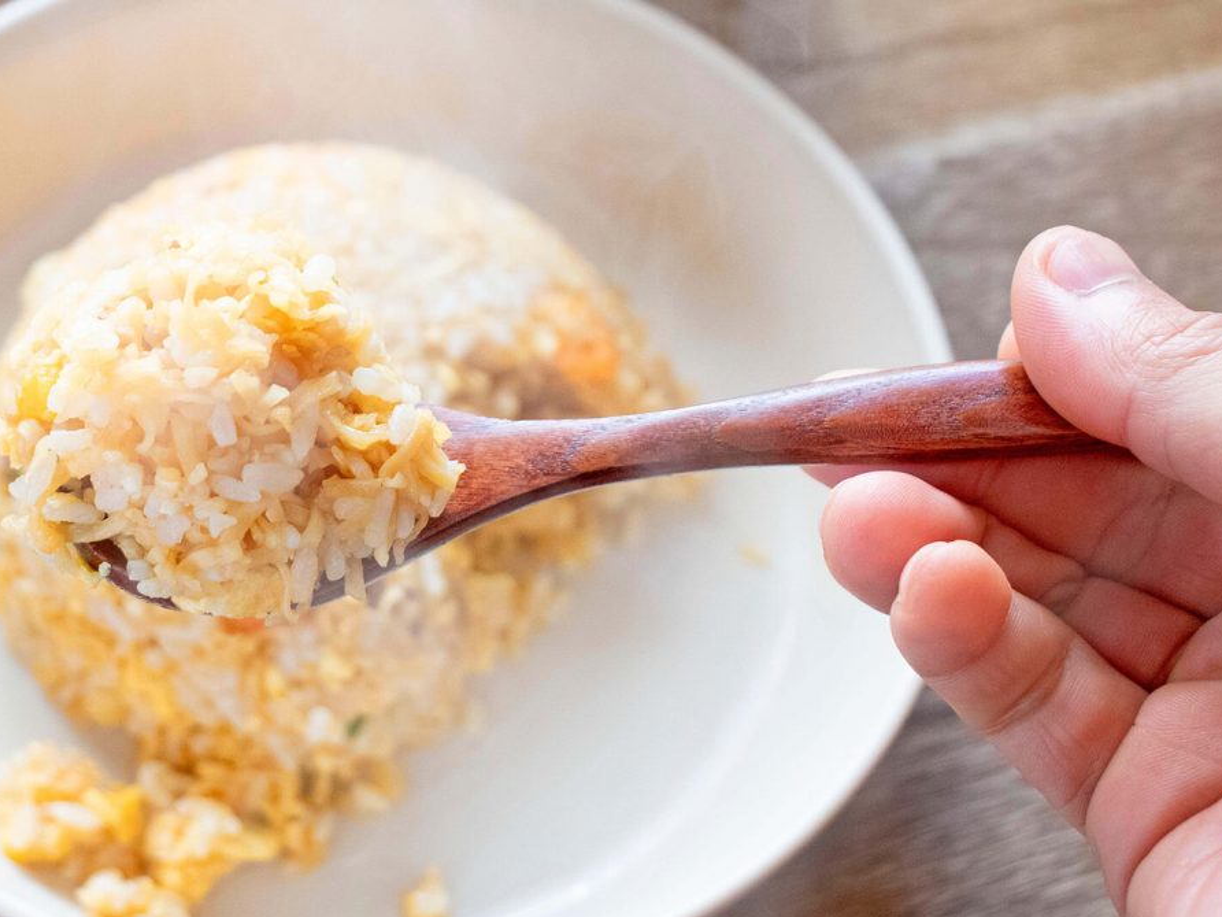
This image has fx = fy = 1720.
Depth of point 393,89 from the viewer, in mm? 337
Depth of the wooden spoon handle from the viewer, in mm? 238
Depth of the wooden spoon from the viewer, in mm? 245
Depth of point 733,735 from the viewer, in mm? 310
Depth of point 537,85 from the viewer, in mm? 332
Depth of point 267,465 from the viewer, in mm? 226
What distance separates the wooden spoon seen at 726,443 from the wooden spoon handle seen at 882,420, in mm? 22
